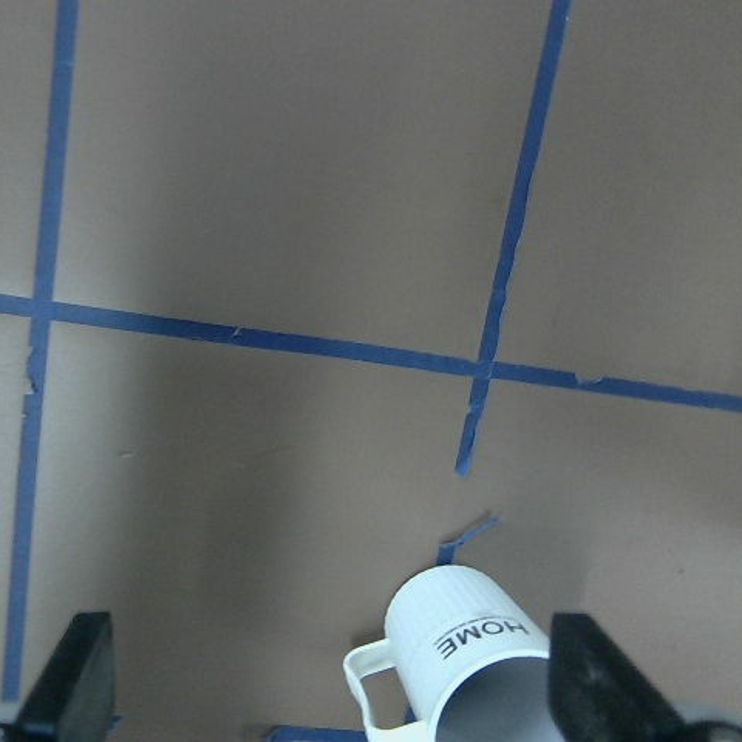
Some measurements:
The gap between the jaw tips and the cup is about 20.9 cm.
